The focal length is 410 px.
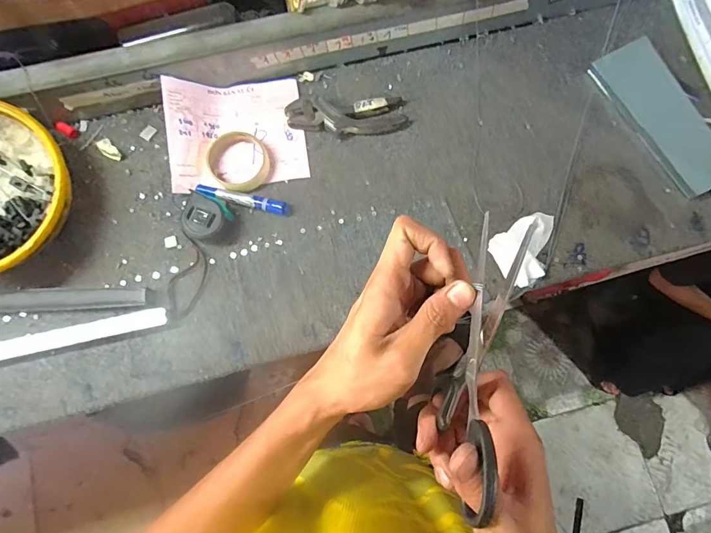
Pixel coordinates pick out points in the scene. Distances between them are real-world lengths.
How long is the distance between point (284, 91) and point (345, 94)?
0.096 meters

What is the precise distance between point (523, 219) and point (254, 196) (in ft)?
1.275

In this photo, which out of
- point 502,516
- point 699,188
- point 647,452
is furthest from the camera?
point 647,452

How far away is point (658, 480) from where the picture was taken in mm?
1321

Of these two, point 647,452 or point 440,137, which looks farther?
point 647,452

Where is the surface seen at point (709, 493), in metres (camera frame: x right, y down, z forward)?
(1.211, 0.775, 1.294)

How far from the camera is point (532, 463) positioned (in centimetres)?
23.9

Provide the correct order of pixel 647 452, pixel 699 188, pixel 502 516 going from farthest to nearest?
pixel 647 452, pixel 699 188, pixel 502 516

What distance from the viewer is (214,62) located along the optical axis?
0.593m

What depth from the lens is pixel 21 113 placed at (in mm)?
570

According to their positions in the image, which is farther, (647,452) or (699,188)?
(647,452)

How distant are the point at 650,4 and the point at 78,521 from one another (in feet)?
6.929

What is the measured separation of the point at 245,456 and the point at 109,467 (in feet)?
5.084

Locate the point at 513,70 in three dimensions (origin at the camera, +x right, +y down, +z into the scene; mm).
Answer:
(254, -313, 631)

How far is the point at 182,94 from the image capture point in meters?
0.610

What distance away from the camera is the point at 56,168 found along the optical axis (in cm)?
56.0

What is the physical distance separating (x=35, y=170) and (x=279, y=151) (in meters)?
0.314

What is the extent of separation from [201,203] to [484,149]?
417 millimetres

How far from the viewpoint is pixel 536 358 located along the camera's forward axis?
4.684 feet

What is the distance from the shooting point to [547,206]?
584 millimetres

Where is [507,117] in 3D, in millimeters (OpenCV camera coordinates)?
(238, -232, 617)

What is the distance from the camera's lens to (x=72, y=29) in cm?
61.5

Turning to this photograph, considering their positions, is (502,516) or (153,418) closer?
(502,516)
